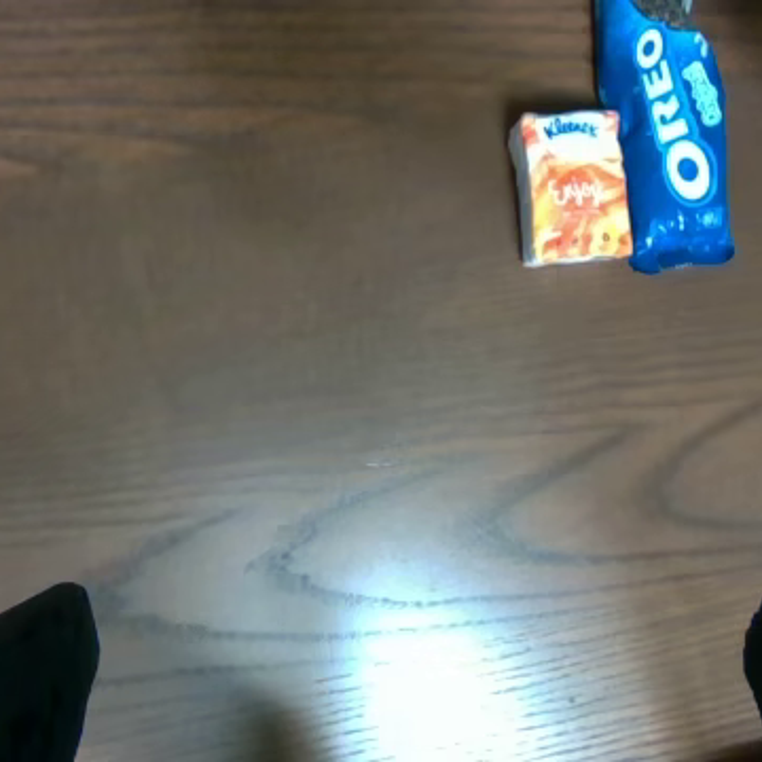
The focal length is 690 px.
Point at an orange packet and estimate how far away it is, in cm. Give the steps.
Position in the image: (566, 144)
Edges: (561, 114), (579, 261)
Apparent size = sqrt((579 - 561)^2 + (261 - 114)^2) = 148 px
Physical size: about 7.2 cm
Depth = focal length * physical size / apparent size = 690 * 7.2 / 148 = 33.6 cm
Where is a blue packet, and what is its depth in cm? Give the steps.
Position in the image: (659, 77)
Edges: (621, 136), (722, 131)
Apparent size = sqrt((722 - 621)^2 + (136 - 131)^2) = 101 px
Physical size: about 5.0 cm
Depth = focal length * physical size / apparent size = 690 * 5.0 / 101 = 34.2 cm
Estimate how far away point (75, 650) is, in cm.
9.2
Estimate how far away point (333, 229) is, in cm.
35.4
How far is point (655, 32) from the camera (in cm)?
34.0
